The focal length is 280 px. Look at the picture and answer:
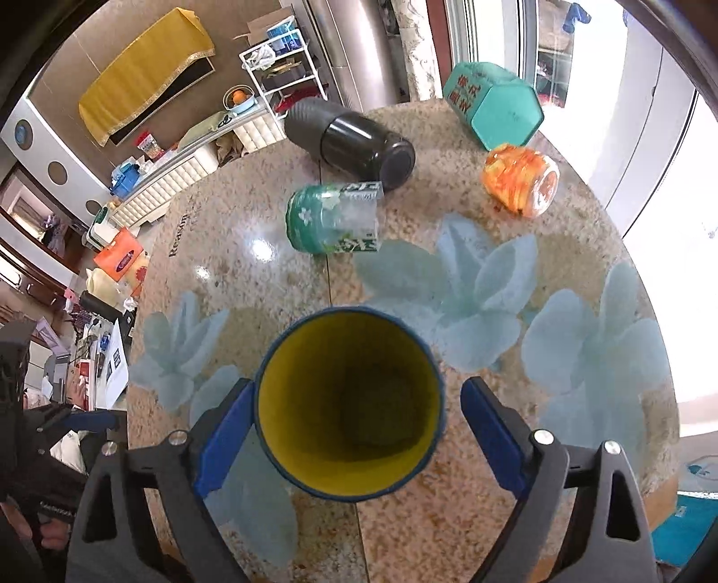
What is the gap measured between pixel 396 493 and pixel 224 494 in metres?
0.162

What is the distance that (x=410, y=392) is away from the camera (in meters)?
0.187

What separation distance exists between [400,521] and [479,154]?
0.375 meters

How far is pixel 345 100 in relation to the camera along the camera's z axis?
1.222 m

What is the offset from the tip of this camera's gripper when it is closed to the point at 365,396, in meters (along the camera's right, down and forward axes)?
(0.001, 0.031, 0.065)

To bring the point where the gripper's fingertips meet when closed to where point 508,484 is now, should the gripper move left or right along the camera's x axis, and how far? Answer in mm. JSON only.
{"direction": "right", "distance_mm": 44}

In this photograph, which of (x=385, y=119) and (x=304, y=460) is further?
(x=385, y=119)

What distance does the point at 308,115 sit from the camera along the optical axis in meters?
0.263

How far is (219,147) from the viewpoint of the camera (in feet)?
5.081

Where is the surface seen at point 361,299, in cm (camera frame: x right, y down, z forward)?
(0.0, -0.4, 23.4)

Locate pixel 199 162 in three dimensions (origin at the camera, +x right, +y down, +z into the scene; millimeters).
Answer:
(-1087, -955, 1430)

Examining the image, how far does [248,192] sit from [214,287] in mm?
150

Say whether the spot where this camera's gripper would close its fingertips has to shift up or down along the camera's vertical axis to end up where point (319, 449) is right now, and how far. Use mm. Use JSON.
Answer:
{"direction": "down", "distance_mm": 38}

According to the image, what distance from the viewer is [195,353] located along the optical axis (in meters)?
0.256

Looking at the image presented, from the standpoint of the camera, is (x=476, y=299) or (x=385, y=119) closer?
(x=476, y=299)

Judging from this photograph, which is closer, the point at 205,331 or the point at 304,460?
the point at 304,460

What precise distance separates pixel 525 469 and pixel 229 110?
6.213 ft

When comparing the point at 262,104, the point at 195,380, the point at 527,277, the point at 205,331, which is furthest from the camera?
the point at 262,104

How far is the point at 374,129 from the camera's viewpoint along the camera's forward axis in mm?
232

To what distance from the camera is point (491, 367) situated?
0.186m

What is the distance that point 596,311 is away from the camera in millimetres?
176

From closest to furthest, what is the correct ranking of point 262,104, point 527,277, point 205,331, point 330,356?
point 330,356, point 527,277, point 205,331, point 262,104

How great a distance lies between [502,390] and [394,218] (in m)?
0.184

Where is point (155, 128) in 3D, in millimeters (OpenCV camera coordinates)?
(-1500, -1288, 1262)

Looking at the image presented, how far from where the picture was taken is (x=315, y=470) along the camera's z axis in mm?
103

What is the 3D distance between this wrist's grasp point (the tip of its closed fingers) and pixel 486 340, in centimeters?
11.5

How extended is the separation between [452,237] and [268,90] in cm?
143.4
